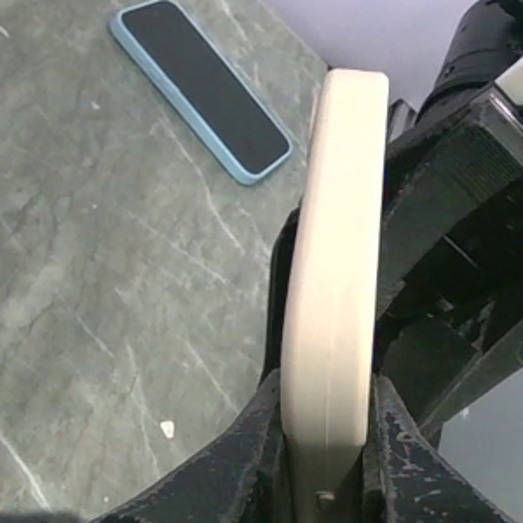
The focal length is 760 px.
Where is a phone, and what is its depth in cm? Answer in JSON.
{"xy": [156, 32], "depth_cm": 54.3}
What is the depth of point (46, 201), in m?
0.426
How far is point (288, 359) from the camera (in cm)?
10.1
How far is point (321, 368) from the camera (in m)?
0.099
